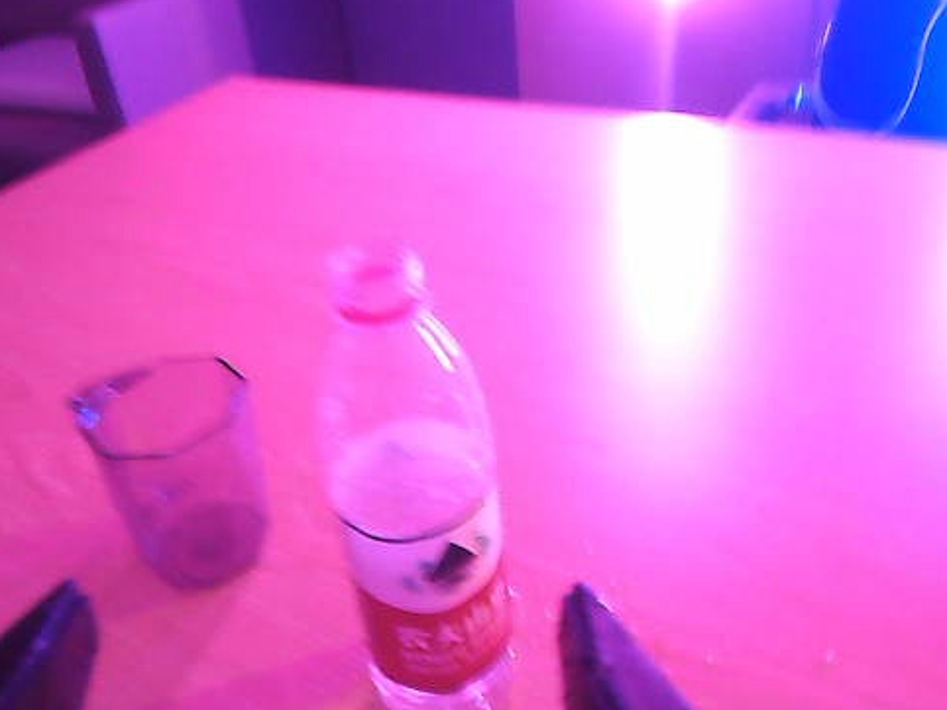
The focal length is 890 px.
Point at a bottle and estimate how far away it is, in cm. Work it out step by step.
Pixel: (405, 423)
Edges: (331, 502), (494, 473)
Size in pixels = sqrt((494 - 331)**2 + (502 - 473)**2) = 166 px
True size ~ 6.2 cm
Depth = focal length * true size / size in pixels = 890 * 6.2 / 166 = 33.2 cm
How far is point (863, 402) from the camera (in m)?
0.537
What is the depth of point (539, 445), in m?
0.538
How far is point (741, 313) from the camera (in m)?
0.629
